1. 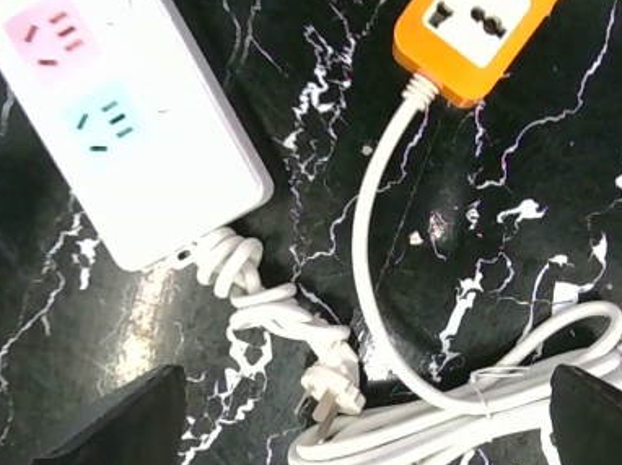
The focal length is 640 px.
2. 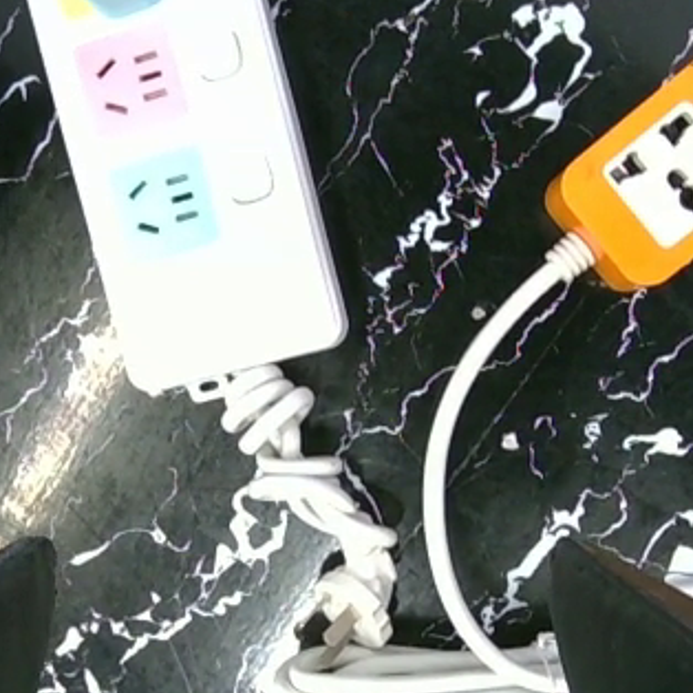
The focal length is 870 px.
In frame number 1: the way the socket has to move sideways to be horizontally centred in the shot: right.
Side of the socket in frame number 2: left.
